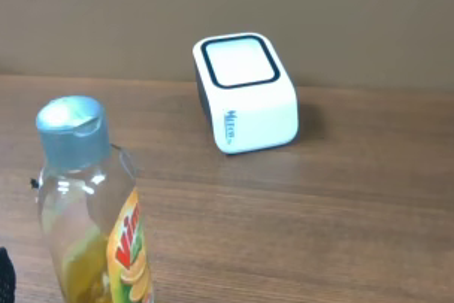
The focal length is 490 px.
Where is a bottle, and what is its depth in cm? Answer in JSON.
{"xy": [91, 220], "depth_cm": 22.8}
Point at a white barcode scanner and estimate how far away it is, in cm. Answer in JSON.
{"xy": [247, 91], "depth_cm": 48.3}
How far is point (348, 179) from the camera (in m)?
0.45
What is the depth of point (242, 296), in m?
0.33
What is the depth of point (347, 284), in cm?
33.4
